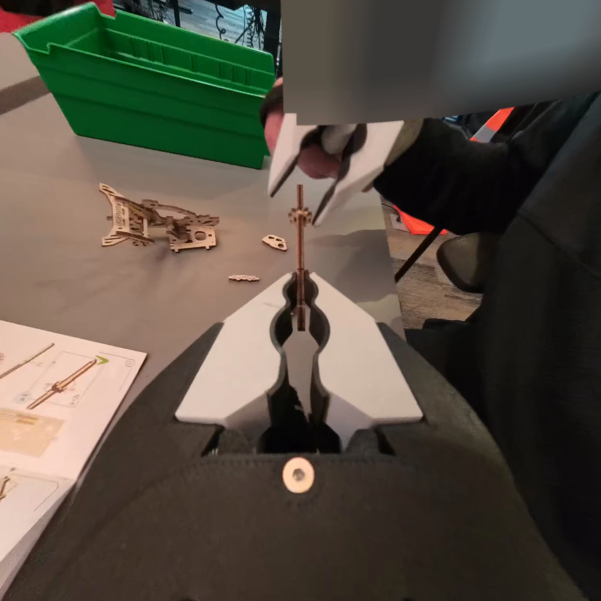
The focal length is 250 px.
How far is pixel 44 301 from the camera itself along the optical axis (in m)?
0.219

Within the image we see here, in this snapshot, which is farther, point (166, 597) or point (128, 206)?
point (128, 206)

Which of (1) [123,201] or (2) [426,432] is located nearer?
(2) [426,432]

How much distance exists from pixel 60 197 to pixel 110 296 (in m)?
0.160

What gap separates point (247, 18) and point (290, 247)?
443.9cm

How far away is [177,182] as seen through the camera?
0.350 m

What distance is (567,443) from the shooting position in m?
0.145

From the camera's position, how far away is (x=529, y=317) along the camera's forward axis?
18.3 centimetres

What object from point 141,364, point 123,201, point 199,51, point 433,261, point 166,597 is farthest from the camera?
point 433,261

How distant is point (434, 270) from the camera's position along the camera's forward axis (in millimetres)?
1465

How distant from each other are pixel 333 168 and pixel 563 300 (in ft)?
0.662

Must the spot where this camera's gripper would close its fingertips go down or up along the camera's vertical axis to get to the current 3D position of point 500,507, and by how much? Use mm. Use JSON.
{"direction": "down", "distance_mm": 55}

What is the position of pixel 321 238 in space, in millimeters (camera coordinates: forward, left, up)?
(351, -29, 86)

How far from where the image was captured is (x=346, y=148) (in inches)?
8.63

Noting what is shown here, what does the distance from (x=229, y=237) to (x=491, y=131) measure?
5.293 feet

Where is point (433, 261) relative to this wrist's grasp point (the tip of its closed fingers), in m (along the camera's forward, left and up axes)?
(1.368, -0.803, 0.219)

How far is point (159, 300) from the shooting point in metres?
0.245

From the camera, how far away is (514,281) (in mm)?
202

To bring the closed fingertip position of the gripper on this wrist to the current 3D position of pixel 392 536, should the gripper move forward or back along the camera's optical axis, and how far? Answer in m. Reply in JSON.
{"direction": "back", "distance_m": 0.110}

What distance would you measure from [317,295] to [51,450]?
0.204 metres

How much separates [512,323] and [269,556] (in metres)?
0.226

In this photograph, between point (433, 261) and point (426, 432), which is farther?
point (433, 261)

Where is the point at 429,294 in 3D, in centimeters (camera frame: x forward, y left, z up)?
(134.2, -68.6, 3.2)

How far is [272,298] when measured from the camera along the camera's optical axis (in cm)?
10.9

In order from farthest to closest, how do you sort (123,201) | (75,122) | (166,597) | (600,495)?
(75,122) → (123,201) → (600,495) → (166,597)

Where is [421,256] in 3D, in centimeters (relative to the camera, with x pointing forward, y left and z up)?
(151.7, -73.0, 26.5)

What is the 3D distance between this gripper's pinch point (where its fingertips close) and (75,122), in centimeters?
42.8
